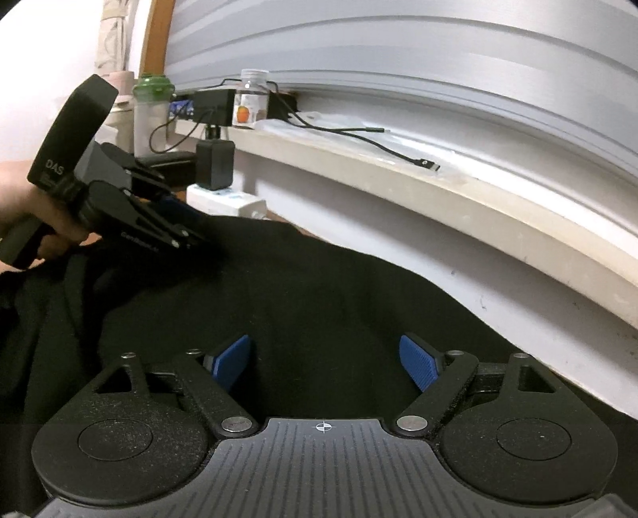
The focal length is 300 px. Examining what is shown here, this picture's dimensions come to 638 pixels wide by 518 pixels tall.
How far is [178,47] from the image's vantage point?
0.669 m

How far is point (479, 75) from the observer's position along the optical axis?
0.228 metres

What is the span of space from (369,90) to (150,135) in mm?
464

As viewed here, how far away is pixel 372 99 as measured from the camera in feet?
1.117

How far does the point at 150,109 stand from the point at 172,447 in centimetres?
65.3

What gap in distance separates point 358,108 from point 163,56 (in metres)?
0.915

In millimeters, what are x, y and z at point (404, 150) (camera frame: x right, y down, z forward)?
(89, -131, 301)

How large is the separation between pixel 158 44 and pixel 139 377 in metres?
1.182

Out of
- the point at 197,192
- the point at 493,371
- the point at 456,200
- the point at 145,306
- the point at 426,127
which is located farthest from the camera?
the point at 197,192

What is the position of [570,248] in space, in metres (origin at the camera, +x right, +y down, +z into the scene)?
(0.159, -0.013, 0.142)

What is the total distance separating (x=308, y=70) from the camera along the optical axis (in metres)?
0.381

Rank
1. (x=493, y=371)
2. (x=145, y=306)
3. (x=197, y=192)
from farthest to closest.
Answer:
(x=197, y=192), (x=145, y=306), (x=493, y=371)

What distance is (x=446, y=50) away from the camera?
240 mm

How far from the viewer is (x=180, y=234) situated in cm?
22.2

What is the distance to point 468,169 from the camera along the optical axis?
0.948ft

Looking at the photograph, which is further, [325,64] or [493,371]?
[325,64]

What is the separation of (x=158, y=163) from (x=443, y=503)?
0.516 m

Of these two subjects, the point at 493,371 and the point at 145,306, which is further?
the point at 145,306

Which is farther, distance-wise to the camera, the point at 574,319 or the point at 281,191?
the point at 281,191

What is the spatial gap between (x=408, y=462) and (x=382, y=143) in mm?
332

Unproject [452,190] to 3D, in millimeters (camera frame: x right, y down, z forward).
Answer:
(94, -57, 199)

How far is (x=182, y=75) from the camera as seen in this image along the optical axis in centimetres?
67.6

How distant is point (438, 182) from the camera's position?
0.693 ft
